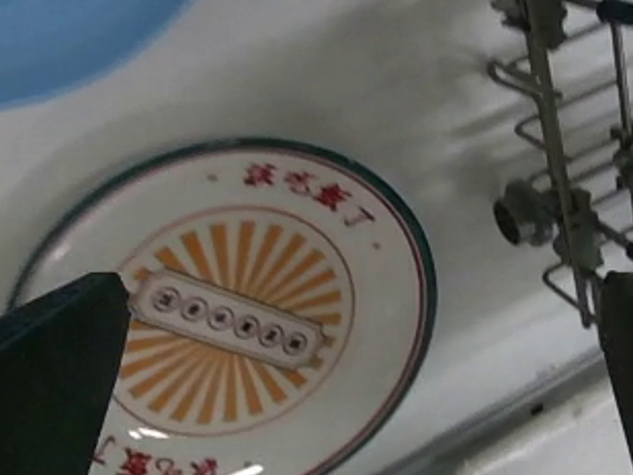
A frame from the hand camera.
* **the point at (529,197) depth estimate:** 15 inches
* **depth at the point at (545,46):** 12 inches
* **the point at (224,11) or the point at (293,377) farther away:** the point at (293,377)
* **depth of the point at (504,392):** 19 inches
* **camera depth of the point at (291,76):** 14 inches
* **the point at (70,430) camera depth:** 5 inches
